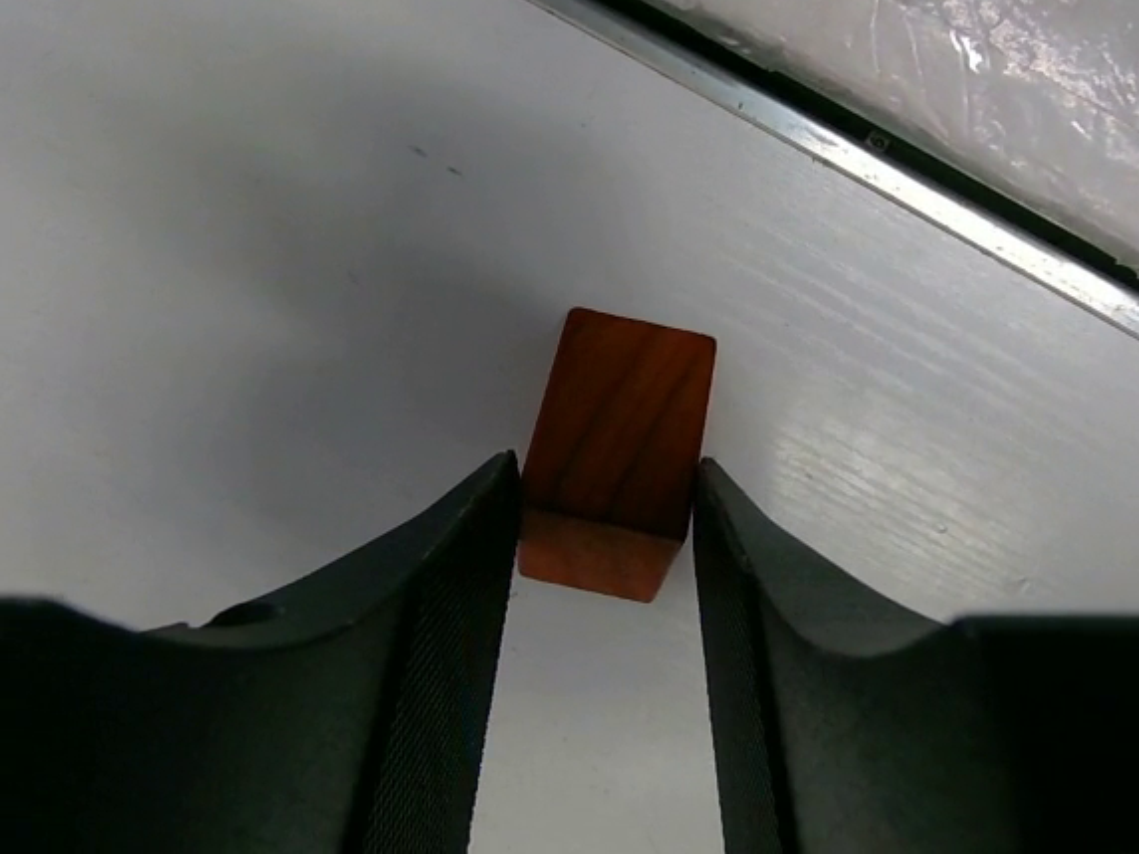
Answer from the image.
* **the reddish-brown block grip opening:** 2.9 cm
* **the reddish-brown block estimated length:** 5.5 cm
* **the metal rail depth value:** 14.1 cm
